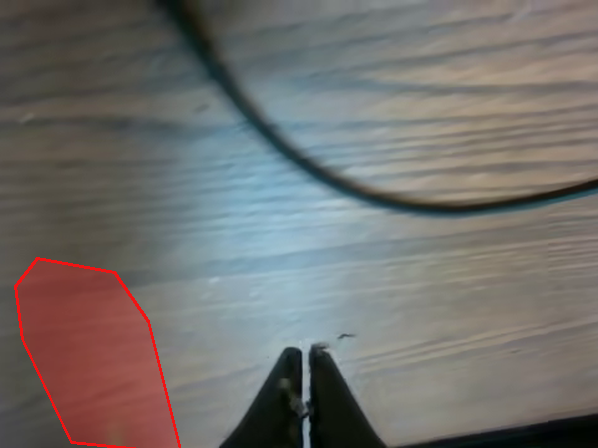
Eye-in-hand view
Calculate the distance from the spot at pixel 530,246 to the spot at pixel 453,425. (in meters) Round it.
0.25 meters
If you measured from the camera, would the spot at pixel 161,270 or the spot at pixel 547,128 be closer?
the spot at pixel 547,128
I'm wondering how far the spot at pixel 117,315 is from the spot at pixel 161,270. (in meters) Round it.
0.04 meters
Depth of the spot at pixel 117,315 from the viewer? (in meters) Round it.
0.18 meters
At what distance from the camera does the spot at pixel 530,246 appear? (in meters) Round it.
0.18 meters
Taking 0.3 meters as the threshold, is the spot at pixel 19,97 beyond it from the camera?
no
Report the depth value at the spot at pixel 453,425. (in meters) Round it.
0.35 meters
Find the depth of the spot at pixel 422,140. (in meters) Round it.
0.13 meters
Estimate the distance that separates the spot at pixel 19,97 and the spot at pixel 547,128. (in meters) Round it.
0.16 meters
